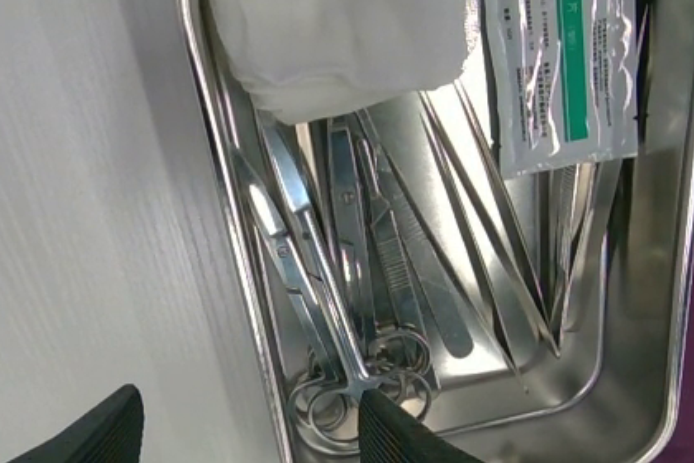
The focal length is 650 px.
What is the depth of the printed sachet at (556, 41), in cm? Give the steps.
Physical span: about 4.7 cm
Edges: (489, 44), (635, 38)
Apparent span = sqrt((635 - 489)^2 + (44 - 38)^2) = 146 px
Depth = focal length * physical span / apparent span = 650 * 4.7 / 146 = 20.9 cm
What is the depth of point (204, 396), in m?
0.287
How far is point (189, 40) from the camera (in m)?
0.181
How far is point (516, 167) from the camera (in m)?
0.246
